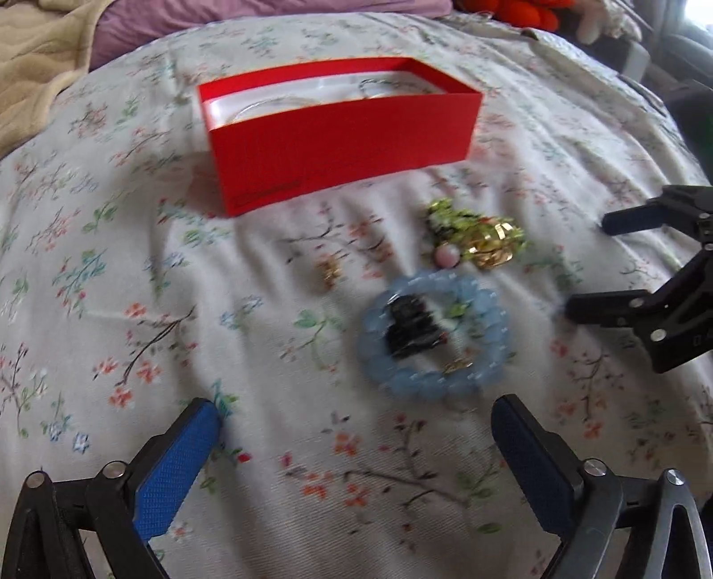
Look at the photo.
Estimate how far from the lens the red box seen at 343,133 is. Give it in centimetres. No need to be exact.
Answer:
17
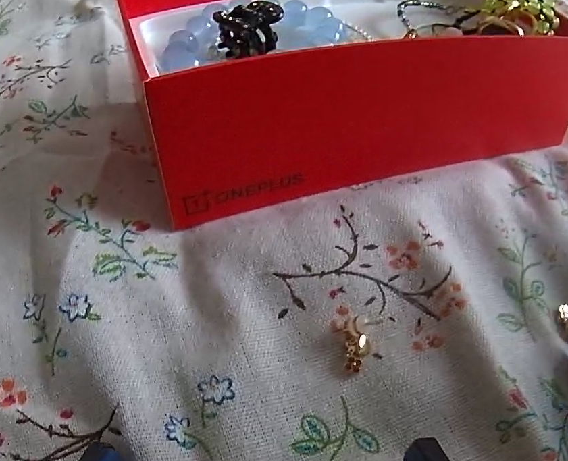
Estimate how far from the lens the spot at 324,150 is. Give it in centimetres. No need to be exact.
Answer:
17
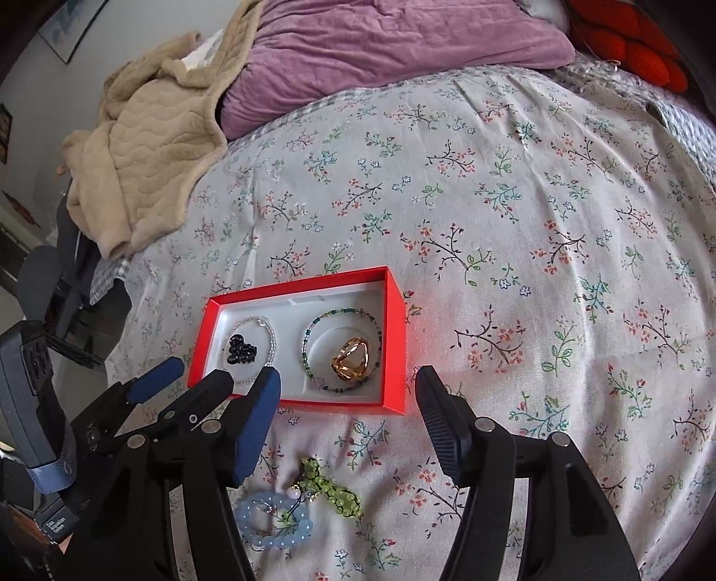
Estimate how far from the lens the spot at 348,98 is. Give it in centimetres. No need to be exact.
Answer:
38
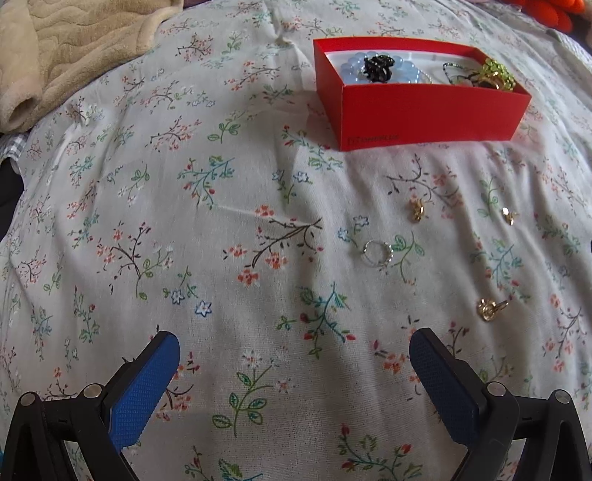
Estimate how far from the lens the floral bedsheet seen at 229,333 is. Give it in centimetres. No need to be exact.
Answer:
14
